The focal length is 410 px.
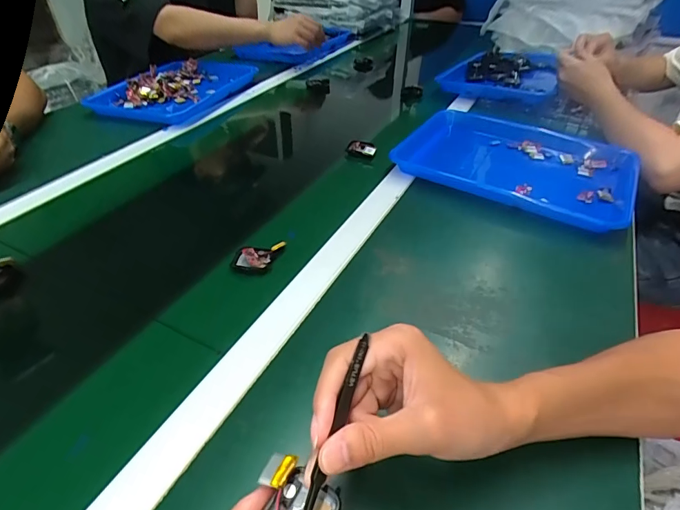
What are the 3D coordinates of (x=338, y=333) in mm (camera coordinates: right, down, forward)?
(-2, 78, 403)

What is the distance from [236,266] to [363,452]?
291mm

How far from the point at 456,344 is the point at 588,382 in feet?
0.396

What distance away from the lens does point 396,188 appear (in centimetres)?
60.7

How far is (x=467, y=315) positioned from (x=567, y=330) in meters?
0.100

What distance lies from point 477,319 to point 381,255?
134mm

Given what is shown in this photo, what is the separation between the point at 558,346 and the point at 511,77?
742 millimetres

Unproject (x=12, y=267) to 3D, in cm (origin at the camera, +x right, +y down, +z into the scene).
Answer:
(-37.5, 1.4, 46.3)

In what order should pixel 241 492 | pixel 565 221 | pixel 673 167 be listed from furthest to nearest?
1. pixel 673 167
2. pixel 565 221
3. pixel 241 492

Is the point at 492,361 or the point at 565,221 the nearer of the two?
the point at 492,361

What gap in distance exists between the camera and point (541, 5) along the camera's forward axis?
3.552 ft

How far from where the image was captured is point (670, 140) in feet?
2.040

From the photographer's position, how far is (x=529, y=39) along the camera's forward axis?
111.3cm

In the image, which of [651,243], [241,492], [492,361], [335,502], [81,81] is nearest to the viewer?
[335,502]

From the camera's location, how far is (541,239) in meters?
0.525

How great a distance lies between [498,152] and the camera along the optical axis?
2.245 feet

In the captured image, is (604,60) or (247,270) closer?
(247,270)

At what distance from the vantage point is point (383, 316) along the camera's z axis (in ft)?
1.384

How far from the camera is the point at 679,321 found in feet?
2.914

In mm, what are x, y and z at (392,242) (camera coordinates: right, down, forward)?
(66, -15, 510)

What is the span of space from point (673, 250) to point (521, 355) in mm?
590

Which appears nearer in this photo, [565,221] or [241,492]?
[241,492]

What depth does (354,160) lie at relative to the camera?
2.242 ft
